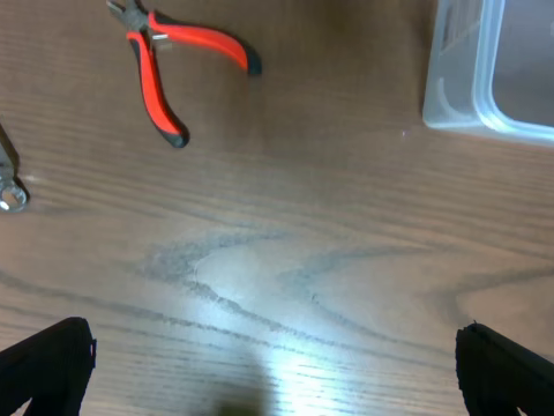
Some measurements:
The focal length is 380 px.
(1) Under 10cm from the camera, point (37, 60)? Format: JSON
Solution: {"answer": false}
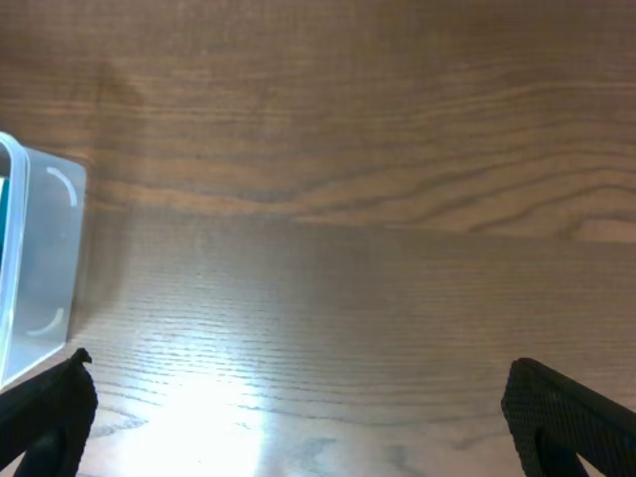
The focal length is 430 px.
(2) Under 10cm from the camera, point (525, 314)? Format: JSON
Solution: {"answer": false}
